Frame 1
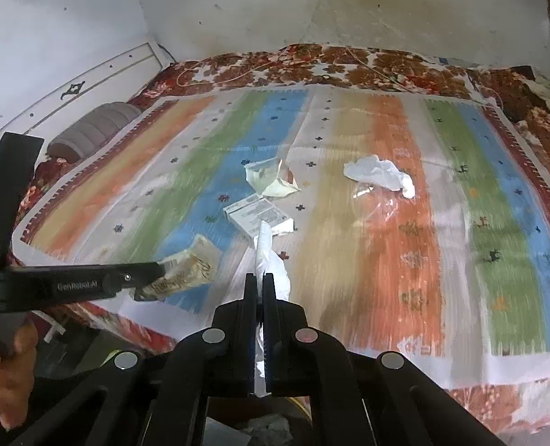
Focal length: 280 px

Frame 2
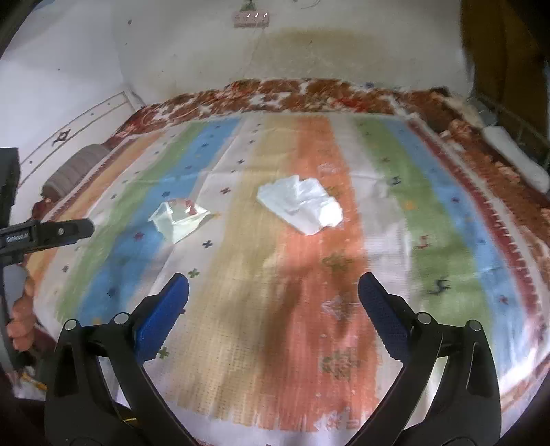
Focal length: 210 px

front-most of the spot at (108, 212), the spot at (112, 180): spot at (108, 212)
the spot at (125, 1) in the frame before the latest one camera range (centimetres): 100.3
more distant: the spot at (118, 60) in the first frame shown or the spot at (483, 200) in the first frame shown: spot at (118, 60) in the first frame shown
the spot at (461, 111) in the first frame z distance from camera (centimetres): 68.4
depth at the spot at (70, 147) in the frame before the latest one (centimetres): 77.9
